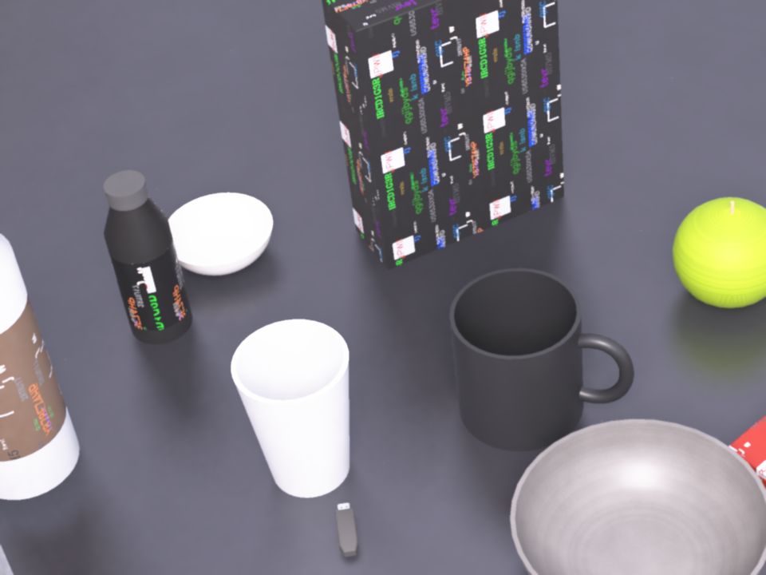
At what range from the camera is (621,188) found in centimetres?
130.9

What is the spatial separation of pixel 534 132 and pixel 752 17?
1.091 ft

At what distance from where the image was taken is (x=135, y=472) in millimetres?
1136

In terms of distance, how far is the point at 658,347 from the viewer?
117.3 cm

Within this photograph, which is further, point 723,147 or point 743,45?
point 743,45

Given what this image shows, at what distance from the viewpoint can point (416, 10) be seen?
1128 millimetres

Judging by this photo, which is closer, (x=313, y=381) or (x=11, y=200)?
(x=313, y=381)

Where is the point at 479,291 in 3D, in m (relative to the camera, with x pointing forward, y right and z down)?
(1.119, 0.067, 0.002)

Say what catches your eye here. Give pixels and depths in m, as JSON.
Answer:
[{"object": "mug", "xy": [526, 384], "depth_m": 1.069}, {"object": "cup", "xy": [304, 425], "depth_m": 1.042}]

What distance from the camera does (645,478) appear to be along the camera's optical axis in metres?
1.067

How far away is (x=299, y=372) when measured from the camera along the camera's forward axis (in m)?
1.103

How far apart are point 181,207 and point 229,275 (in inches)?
4.01

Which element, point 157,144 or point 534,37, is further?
point 157,144

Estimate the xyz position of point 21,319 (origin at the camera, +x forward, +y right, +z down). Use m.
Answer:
(1.046, -0.234, 0.020)

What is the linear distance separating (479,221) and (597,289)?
0.377 feet

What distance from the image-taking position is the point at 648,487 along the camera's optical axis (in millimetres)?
1066

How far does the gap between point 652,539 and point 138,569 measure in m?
0.338

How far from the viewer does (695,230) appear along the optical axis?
1.161 m
